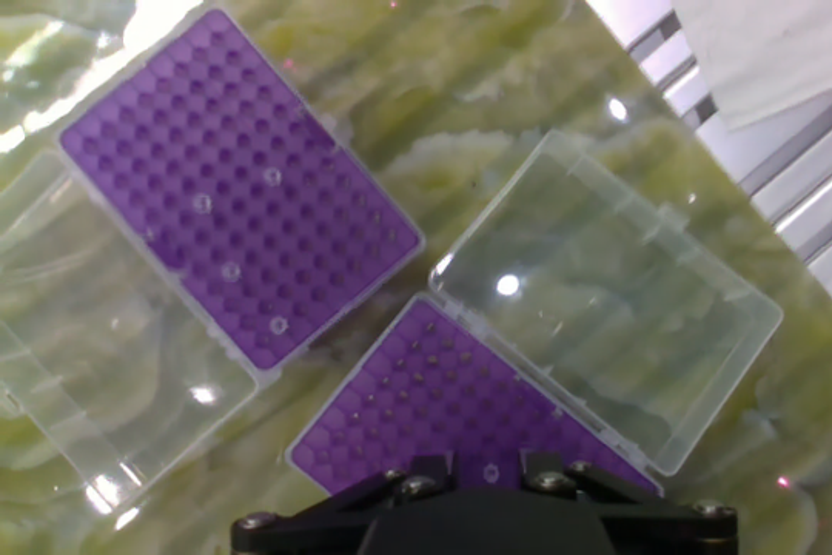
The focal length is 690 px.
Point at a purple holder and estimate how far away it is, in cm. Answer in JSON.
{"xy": [262, 215], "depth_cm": 26.5}
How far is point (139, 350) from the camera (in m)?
0.307
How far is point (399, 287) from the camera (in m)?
0.311
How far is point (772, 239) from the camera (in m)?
0.318
